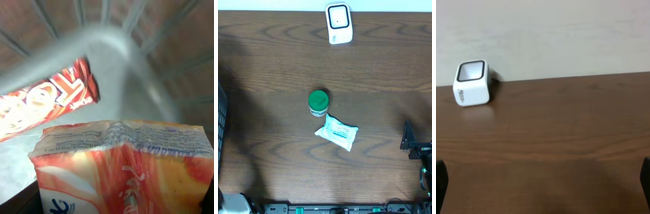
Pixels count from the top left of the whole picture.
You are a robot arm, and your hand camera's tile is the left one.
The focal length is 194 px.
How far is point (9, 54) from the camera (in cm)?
18.2
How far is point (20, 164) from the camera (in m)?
0.216
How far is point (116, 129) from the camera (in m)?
0.077
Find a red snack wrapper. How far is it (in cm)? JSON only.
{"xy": [9, 113], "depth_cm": 19.7}
